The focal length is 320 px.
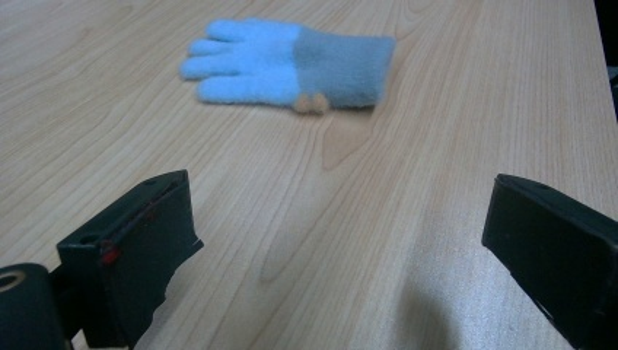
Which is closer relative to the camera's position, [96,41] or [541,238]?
[541,238]

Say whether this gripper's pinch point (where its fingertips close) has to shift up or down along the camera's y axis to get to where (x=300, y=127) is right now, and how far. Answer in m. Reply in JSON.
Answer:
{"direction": "up", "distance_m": 0.033}

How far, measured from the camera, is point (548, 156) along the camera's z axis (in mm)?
151

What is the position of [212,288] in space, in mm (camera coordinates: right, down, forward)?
(-36, 41, 116)

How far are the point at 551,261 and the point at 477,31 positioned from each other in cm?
21.1

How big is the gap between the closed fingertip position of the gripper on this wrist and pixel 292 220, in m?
0.03

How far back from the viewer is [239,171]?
0.15m

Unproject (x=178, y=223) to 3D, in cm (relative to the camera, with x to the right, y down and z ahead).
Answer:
(-3.5, 1.3, 8.5)

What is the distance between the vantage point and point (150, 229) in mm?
73

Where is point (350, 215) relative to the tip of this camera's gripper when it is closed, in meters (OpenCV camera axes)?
(0.008, 0.009, 0.020)

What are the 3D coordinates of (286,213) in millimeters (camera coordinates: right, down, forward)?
(-10, 16, 135)

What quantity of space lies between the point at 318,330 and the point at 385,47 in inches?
5.94

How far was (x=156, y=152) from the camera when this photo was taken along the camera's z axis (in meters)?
0.16

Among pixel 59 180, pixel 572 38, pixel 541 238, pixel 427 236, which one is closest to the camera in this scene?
pixel 541 238

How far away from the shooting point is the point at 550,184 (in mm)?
140

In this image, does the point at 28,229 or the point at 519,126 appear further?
the point at 519,126

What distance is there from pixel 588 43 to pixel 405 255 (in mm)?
214

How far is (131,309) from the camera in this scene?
67 mm

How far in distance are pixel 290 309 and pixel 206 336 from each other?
0.096 feet

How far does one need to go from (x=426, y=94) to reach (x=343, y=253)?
11.2 cm

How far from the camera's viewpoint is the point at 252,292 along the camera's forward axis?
0.11 m

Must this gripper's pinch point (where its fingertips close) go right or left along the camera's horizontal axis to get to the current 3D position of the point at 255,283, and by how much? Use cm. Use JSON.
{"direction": "left", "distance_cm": 2.9}

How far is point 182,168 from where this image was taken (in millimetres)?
152

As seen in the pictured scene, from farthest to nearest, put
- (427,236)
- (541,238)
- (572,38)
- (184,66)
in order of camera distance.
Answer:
(572,38) > (184,66) > (427,236) > (541,238)

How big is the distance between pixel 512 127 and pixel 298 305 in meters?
0.14

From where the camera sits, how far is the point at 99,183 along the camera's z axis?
14.8 cm

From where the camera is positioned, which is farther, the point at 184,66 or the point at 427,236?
the point at 184,66
